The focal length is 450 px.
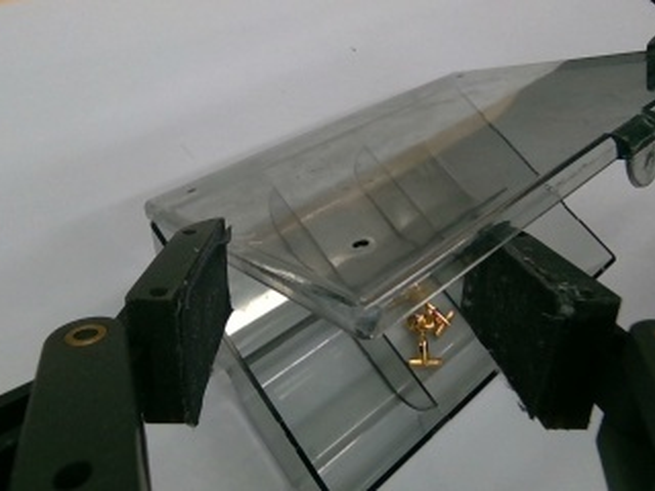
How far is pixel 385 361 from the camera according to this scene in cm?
21.0

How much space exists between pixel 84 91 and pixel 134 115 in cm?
3.1

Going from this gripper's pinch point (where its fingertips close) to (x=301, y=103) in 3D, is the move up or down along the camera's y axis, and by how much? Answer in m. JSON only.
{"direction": "up", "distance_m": 0.090}

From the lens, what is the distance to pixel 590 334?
0.066m

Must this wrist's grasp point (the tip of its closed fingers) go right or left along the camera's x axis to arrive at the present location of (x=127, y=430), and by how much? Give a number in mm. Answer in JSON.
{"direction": "left", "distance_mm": 26}

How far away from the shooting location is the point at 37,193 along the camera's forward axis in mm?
205

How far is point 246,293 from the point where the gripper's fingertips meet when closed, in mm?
104

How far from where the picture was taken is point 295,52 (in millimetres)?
295

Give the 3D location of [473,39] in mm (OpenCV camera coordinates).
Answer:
(116, -164, 359)

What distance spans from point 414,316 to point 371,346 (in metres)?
0.026

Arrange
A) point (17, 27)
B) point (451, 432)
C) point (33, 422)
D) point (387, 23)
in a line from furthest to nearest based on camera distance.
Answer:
point (387, 23)
point (17, 27)
point (451, 432)
point (33, 422)

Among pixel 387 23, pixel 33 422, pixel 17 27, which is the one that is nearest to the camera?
pixel 33 422

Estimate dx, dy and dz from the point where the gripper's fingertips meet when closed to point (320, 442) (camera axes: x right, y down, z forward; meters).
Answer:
(-0.007, 0.080, 0.073)

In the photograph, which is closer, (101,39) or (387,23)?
(101,39)

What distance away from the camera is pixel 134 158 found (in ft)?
0.743

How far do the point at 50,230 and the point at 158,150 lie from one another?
0.221ft

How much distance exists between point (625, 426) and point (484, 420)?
0.545 ft

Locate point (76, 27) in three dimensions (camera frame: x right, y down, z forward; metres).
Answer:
(-0.151, -0.132, 0.258)

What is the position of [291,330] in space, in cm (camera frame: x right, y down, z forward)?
(-1.7, 3.9, 20.3)

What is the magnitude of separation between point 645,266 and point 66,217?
13.34 inches

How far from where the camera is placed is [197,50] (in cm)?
27.4

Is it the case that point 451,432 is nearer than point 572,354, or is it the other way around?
point 572,354

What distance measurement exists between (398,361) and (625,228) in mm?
199

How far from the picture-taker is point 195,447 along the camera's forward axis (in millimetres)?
173

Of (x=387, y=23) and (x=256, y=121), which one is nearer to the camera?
(x=256, y=121)

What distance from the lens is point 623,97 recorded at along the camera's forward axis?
6.60 inches

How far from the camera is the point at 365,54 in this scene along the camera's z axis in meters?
0.314
